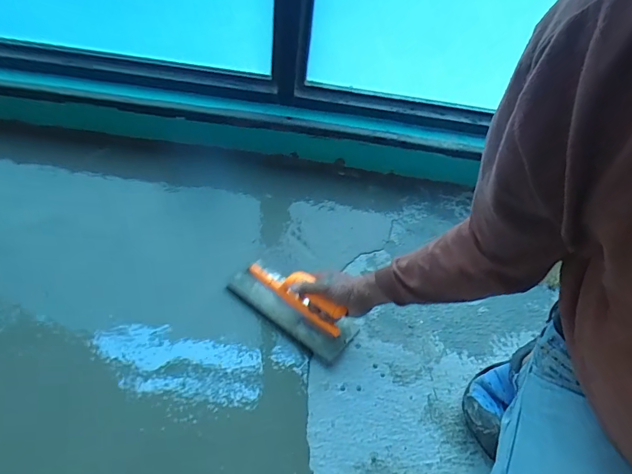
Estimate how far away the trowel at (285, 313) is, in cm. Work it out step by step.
Edge pixels: (248, 267), (348, 343)
Actual span ≈ 23.6 cm
Apparent span = √((348 − 248)² + (343 − 267)²) = 126 px
Focal length ≈ 390 px
Depth = focal length × actual span / apparent span = 390 × 23.6 / 126 = 73.0 cm
